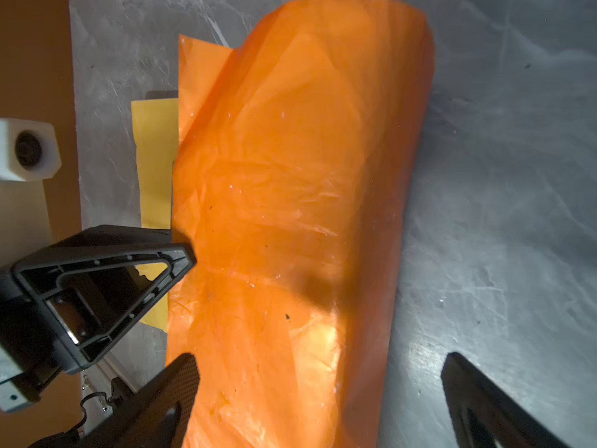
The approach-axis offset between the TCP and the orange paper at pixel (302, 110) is 52 mm.
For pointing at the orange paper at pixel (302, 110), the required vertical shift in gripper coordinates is up.
